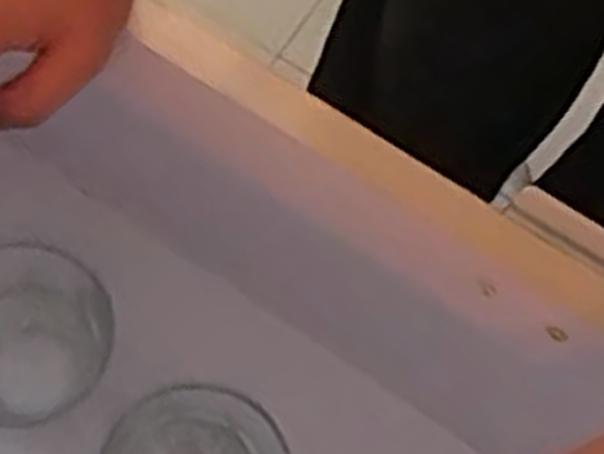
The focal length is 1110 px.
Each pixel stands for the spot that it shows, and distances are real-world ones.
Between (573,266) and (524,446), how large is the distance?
157 mm

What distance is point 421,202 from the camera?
438 mm

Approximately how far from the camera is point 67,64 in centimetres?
40.3

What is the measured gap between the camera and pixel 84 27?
0.403 meters

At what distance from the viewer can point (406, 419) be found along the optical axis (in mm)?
569

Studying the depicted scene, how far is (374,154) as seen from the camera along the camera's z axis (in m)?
0.436

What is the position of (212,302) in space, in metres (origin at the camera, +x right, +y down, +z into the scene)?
(-0.048, 0.041, 0.604)

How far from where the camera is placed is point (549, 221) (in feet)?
1.428

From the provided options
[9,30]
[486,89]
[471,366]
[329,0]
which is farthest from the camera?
[329,0]

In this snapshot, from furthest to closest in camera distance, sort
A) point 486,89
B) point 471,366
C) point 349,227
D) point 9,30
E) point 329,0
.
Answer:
point 329,0
point 486,89
point 471,366
point 349,227
point 9,30

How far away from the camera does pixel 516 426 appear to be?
55.6 cm

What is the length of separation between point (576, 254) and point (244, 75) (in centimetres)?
14.1

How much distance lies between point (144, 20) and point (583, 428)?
28.7cm

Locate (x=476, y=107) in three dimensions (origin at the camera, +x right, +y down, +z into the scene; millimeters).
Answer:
(119, -82, 791)

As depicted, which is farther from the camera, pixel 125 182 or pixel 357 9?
pixel 357 9

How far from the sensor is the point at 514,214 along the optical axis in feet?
1.412

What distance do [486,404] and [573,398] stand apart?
0.134 ft

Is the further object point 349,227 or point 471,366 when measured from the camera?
point 471,366

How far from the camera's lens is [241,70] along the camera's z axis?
1.430 feet

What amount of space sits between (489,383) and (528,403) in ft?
0.071

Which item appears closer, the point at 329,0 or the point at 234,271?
the point at 234,271

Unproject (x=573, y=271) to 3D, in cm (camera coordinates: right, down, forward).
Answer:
(9.8, 1.6, 42.2)

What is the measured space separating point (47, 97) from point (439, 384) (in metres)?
0.270
